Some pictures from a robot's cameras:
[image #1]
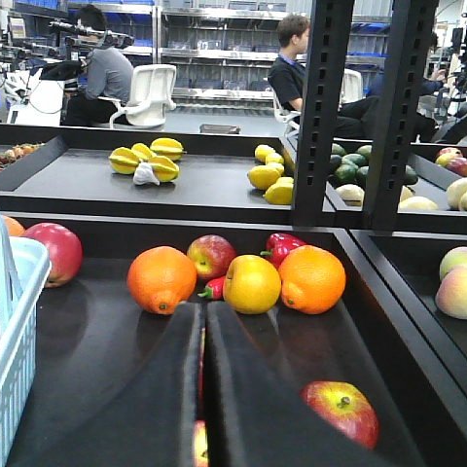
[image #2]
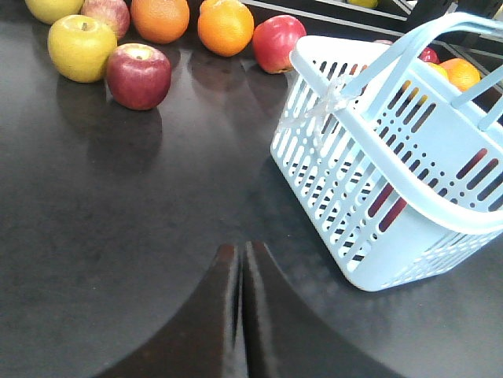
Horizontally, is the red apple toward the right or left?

Left.

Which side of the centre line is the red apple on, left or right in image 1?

Right.

